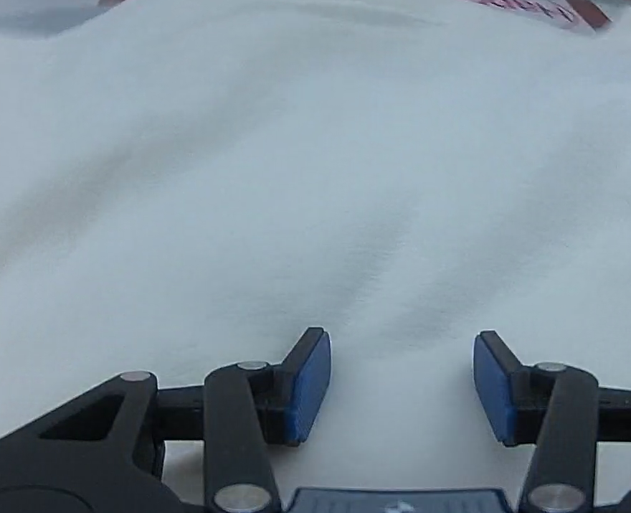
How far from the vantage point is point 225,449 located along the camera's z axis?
0.077 meters

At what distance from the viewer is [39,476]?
2.60 inches

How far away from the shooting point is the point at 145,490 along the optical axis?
66mm

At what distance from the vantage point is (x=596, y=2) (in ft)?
1.508

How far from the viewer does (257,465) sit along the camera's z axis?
0.073 m

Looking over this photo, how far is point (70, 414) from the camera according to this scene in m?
0.084

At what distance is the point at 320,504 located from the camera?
0.064m
